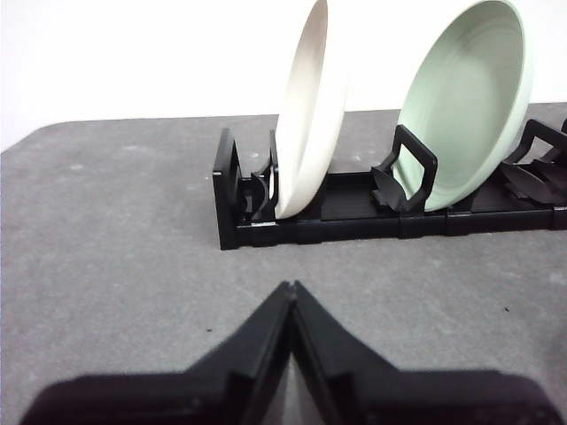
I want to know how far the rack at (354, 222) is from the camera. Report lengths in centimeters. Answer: ~37.3 cm
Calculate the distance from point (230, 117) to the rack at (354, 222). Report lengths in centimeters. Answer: ~43.8 cm
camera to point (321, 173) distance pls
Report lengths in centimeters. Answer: ~31.1 cm
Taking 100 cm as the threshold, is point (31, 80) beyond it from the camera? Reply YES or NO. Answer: NO
